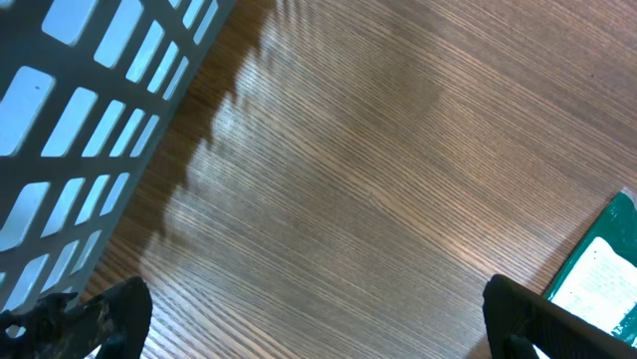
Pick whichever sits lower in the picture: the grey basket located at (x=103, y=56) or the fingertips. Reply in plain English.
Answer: The fingertips are lower in the picture.
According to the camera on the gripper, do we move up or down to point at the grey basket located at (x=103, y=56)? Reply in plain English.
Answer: In this camera frame, the fingers aim at the grey basket once they move up.
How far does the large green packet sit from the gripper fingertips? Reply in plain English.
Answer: The Euclidean distance from the gripper fingertips to the large green packet is 10.3 inches.
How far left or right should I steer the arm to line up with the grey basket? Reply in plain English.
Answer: Relative to the jaws, the side-to-side position of the grey basket is 3.5 inches left.
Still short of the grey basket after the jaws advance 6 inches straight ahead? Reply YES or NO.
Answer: NO
